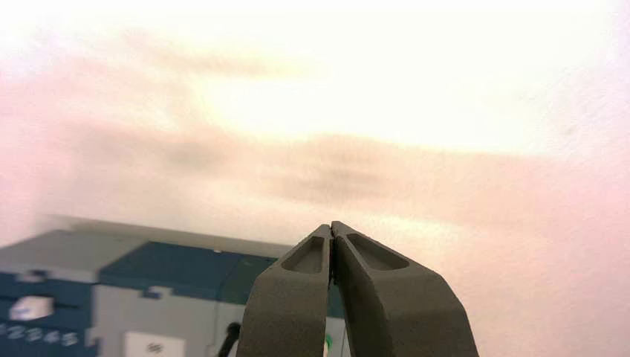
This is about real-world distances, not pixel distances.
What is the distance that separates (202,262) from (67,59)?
0.856 ft

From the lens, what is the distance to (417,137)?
1.048 ft

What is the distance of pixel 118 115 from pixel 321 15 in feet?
0.778

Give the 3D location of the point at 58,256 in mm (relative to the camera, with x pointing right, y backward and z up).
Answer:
(-228, -283, -69)

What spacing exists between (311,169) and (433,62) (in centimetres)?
16.2

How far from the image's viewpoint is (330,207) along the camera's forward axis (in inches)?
13.03

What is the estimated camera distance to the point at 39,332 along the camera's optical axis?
0.269 metres

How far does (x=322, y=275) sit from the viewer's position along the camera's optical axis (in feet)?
0.279

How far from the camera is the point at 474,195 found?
0.321 meters

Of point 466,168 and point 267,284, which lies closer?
point 267,284

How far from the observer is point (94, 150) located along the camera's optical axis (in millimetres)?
340

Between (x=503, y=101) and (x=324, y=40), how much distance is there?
188 mm

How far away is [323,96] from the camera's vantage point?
32.1 centimetres

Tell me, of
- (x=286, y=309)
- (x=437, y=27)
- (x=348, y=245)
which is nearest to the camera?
(x=286, y=309)

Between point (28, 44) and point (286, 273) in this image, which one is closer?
point (286, 273)

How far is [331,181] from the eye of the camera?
12.94 inches

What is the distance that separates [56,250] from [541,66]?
497mm

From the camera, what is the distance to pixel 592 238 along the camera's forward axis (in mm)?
318

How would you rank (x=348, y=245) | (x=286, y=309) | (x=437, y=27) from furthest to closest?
1. (x=437, y=27)
2. (x=348, y=245)
3. (x=286, y=309)

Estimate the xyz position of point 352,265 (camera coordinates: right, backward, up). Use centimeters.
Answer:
(1.4, -10.2, -2.7)

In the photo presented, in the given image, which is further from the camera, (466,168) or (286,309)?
(466,168)

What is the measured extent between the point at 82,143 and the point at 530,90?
469mm

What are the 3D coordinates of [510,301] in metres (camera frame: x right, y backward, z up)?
(0.210, -0.329, -0.127)
